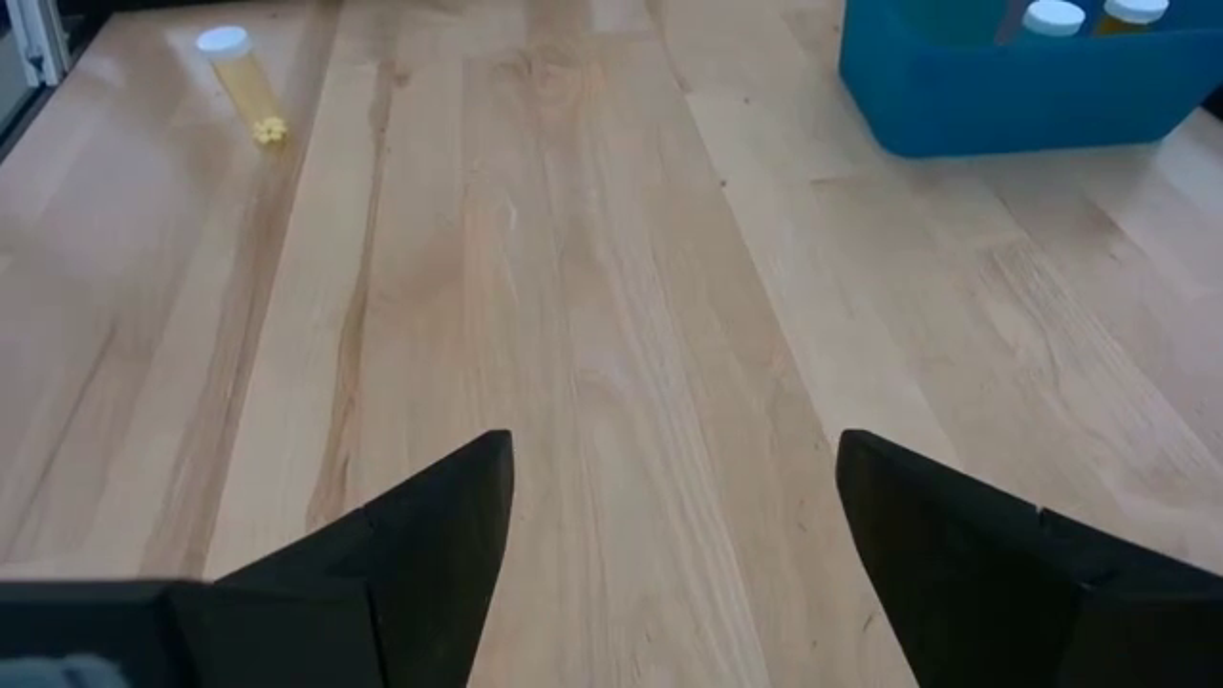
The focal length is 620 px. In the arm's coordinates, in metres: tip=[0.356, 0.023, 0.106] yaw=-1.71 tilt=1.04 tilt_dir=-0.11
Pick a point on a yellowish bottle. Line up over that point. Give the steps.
Yellowish bottle: at (241, 77)
Where the gripper would land: (666, 630)
Gap right in the picture ≈ -0.222 m
Gap up in the picture ≈ 0.278 m
Picture right, in the arm's axes = (cos(yaw), sin(yaw)) = (cos(-1.71), sin(-1.71)) = (-0.139, -0.990)
Picture up, in the arm's axes = (-sin(yaw), cos(yaw)) = (0.990, -0.139)
Move = gap right × picture right + gap up × picture up = -0.222 × (-0.139, -0.990) + 0.278 × (0.990, -0.139) = (0.306, 0.181) m
Goal = tip + move = (0.356, 0.023) + (0.306, 0.181) = (0.662, 0.204) m
Distance to move = √(0.306² + 0.181²) = 0.356 m
Lined up already (within 0.02 m)? 0.356 ≥ 0.02, so no
